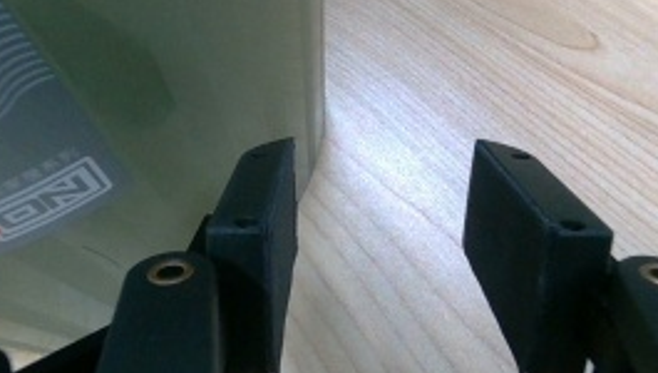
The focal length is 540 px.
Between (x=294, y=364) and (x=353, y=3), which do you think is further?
(x=353, y=3)

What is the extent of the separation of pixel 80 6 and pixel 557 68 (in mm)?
175

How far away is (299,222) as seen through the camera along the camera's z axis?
175 mm

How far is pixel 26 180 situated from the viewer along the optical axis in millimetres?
80

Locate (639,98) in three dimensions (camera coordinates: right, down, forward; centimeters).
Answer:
(10.9, -3.1, 18.6)

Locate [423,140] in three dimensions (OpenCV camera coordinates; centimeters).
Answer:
(3.3, -1.6, 18.6)

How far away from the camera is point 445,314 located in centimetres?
15.7

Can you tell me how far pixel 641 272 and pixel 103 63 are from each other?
7.8 cm

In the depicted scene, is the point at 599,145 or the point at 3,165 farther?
the point at 599,145

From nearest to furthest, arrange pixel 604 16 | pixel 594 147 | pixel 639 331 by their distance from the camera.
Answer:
1. pixel 639 331
2. pixel 594 147
3. pixel 604 16

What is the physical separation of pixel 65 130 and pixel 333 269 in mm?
103

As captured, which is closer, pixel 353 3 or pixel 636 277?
pixel 636 277

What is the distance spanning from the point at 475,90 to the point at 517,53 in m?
0.024

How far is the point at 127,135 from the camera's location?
90mm

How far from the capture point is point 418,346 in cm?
15.3

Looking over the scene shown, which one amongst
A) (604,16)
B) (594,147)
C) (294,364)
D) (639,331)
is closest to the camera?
(639,331)

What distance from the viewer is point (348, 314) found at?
0.523 ft

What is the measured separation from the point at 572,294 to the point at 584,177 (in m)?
0.111

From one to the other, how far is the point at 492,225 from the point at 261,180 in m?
0.041

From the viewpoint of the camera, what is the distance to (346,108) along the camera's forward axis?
0.642ft

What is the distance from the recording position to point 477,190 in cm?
10.7

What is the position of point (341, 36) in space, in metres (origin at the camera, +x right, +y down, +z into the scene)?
(0.005, -0.060, 0.213)

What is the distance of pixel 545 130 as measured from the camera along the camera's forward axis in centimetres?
18.4
